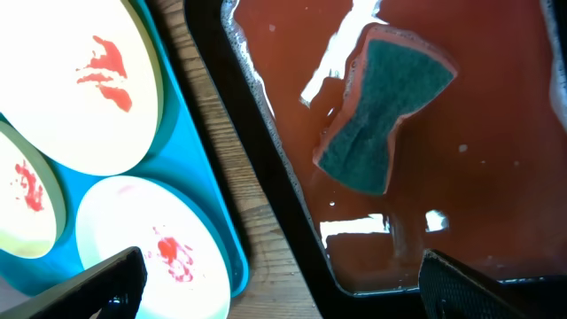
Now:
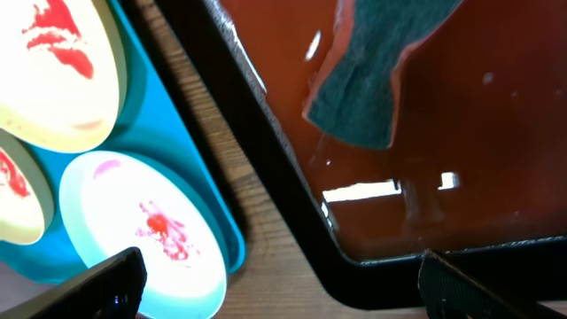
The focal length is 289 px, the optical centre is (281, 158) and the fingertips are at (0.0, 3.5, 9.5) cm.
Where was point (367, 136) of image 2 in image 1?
[366, 184]
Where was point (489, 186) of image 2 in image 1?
[467, 232]
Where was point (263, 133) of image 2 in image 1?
[278, 172]
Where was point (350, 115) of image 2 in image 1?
[354, 167]
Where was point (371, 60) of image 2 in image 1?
[373, 126]
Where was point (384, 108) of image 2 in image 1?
[382, 163]
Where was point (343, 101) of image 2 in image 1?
[349, 155]
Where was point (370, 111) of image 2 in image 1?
[370, 165]
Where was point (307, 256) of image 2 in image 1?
[306, 280]
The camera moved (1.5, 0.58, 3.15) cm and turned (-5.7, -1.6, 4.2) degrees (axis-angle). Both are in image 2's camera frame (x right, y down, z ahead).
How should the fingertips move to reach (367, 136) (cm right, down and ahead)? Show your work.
Same point in image 1: (366, 184)
Lens distortion: small
Corrected for the turn = (366, 184) rotated by (5.7, 1.6, -4.2) degrees = (375, 149)
Parallax in y = 149 - 136 = 13 px
Pixels from centre = 149 - 158 = -9 px
Depth = (focal length * move down - pixels from centre * move ahead) / parallax = (289 * 0.58 - (-9) * 3.15) / 13 = (167.62 - (-28.35)) / 13 = 195.97 / 13 = 15.1 cm
Right of the camera = (x - centre x) * depth / focal length = (367 - 281) * 15.1 / 289 = 4.5 cm
Down from the camera = (y - centre y) * depth / focal length = (136 - 158) * 15.1 / 289 = -1.1 cm
Offset = (right, down, depth) - fingertips = (4.5, -1.1, 15.1) - (0.0, 3.5, 9.5) = (4.5, -4.6, 5.6) cm
If I closed now, would that point be between the fingertips? no
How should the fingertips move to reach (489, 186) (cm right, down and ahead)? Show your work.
Same point in image 1: (467, 232)
Lens distortion: small, but the shift is too small to rely on once the turn is undone
Estimated depth ≈ 16.5 cm
Right of the camera ≈ 12.1 cm
Down from the camera ≈ 1.6 cm
Offset = (right, down, depth) - fingertips = (12.1, 1.6, 16.5) - (0.0, 3.5, 9.5) = (12.1, -1.9, 7.0) cm
If I closed now, would that point be between the fingertips? no
